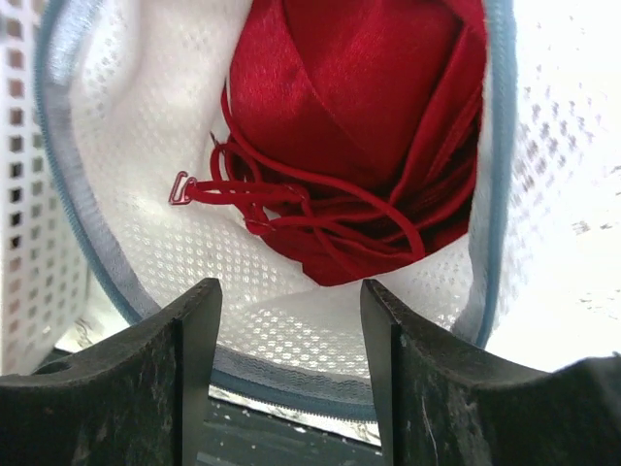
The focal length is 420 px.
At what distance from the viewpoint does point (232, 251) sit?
0.606ft

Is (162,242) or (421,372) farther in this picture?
(162,242)

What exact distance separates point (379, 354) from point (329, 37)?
0.381ft

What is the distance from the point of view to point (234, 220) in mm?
189

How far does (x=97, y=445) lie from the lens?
60 mm

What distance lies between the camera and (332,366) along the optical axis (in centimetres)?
14.3

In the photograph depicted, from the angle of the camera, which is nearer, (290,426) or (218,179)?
(218,179)

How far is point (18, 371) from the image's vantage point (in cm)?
17.7

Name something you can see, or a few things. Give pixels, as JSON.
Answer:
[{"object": "mesh wall", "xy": [281, 291]}]

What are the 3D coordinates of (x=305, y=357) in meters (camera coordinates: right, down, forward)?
(-0.002, 0.043, 0.146)

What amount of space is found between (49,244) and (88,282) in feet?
0.257

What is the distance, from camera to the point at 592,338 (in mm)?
200

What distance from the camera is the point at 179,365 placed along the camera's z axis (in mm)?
97

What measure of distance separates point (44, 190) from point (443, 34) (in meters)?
0.168

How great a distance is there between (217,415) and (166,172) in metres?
0.161

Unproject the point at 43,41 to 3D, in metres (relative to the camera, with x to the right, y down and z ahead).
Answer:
(-0.094, -0.067, 0.146)

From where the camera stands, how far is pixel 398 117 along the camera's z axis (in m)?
0.162

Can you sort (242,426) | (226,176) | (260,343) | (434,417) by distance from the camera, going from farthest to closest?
(242,426) → (226,176) → (260,343) → (434,417)
